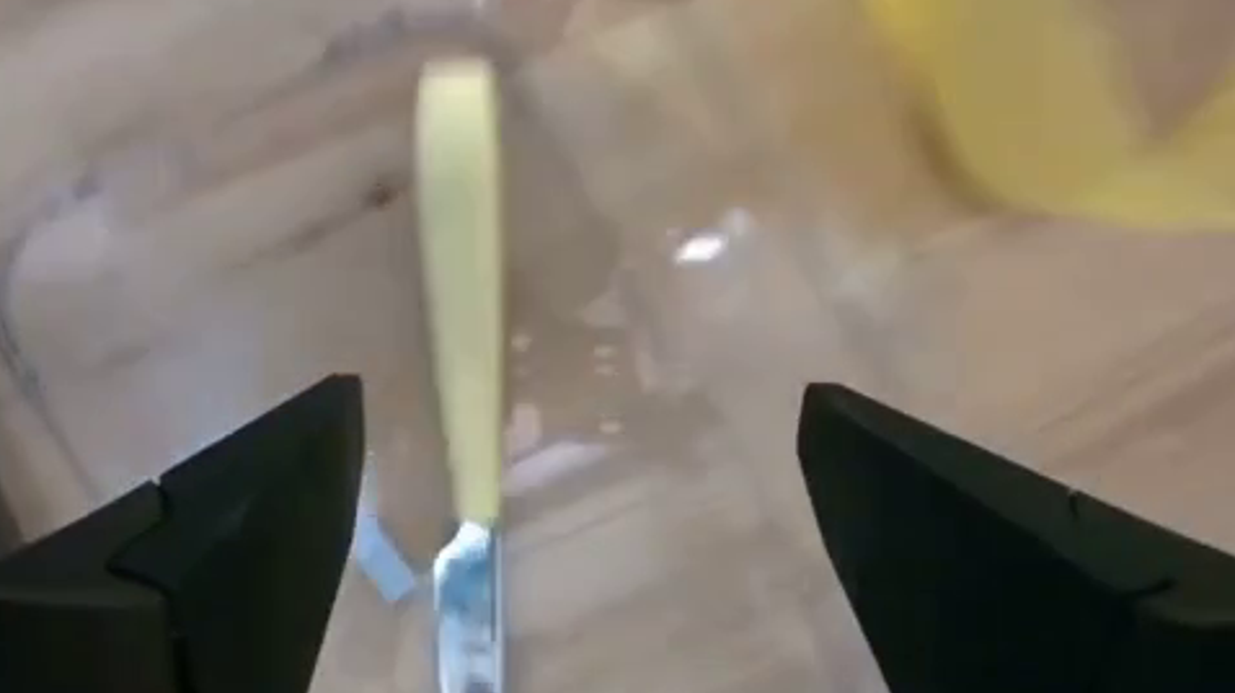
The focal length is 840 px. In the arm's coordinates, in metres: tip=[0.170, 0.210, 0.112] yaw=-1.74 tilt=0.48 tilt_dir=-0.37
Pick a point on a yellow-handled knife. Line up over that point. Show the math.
Yellow-handled knife: pixel (458, 435)
Where the gripper would land: (507, 411)
Gap right in the image ≈ -0.012 m
Gap up in the image ≈ -0.006 m
Image right, in the arm's axes = (cos(yaw), sin(yaw)) = (cos(-1.74), sin(-1.74)) = (-0.168, -0.986)
Image up, in the arm's axes = (-sin(yaw), cos(yaw)) = (0.986, -0.168)
Move = gap right × image right + gap up × image up = -0.012 × (-0.168, -0.986) + (-0.006) × (0.986, -0.168) = (-0.004, 0.013) m
New position = tip + move = (0.170, 0.210) + (-0.004, 0.013) = (0.166, 0.223) m
Length of the move = √((-0.004)² + 0.013²) = 0.014 m
Lined up before the move (within 0.02 m)? 0.014 < 0.02, so yes
